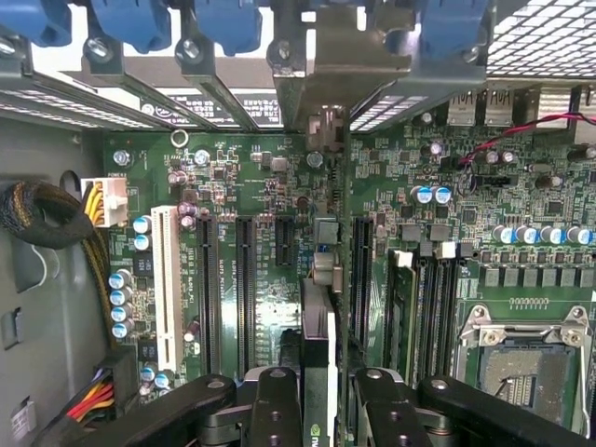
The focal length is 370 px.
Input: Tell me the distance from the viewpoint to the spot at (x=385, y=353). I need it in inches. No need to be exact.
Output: roughly 8 in
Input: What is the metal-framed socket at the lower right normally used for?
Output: Holding a computer's processor
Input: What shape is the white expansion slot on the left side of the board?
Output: It is a long, narrow rectangle.
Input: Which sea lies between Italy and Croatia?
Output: The Adriatic Sea lies between Italy and Croatia.
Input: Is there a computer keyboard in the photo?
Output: No, there isn't.
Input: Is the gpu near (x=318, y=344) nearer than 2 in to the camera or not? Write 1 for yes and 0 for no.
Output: 0
